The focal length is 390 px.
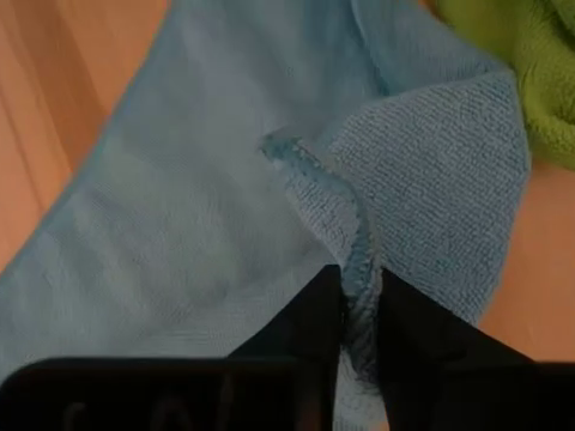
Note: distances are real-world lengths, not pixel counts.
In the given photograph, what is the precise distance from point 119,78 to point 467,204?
173mm

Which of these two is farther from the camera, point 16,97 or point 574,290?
point 16,97

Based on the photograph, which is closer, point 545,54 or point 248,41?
point 545,54

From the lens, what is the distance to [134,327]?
0.615 feet

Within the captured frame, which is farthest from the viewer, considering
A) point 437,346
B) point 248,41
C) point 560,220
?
point 248,41

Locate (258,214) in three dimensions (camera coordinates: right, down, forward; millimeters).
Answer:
(-13, 0, 177)

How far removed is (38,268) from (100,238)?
3.6cm

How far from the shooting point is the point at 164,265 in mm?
186

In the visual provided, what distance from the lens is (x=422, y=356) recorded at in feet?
0.205

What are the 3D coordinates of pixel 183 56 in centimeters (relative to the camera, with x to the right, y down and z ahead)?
(-4.9, -7.5, 19.0)

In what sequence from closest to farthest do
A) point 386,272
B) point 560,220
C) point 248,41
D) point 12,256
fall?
point 386,272
point 560,220
point 248,41
point 12,256

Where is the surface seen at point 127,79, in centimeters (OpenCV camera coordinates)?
(-7.8, -6.7, 19.8)

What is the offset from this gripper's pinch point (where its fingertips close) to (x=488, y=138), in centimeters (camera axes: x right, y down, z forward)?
(4.5, -4.6, 1.4)

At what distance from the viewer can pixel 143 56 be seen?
19.7cm

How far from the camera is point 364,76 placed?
0.553 ft

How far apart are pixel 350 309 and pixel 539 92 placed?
0.351ft

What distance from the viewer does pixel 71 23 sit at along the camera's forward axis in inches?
8.14

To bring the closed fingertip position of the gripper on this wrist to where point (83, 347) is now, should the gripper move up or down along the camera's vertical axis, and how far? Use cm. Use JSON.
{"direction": "down", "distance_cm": 4.3}

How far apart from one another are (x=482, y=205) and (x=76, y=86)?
0.650 ft

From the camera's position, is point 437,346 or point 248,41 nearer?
point 437,346

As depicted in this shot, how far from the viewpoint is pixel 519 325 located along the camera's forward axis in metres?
0.152

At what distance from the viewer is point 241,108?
18.2 centimetres

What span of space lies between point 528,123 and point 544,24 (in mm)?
36

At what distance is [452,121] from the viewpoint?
12.4 centimetres

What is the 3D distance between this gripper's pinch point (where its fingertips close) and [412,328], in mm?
40

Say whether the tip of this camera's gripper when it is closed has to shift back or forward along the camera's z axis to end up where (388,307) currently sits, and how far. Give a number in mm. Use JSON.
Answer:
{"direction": "back", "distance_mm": 29}
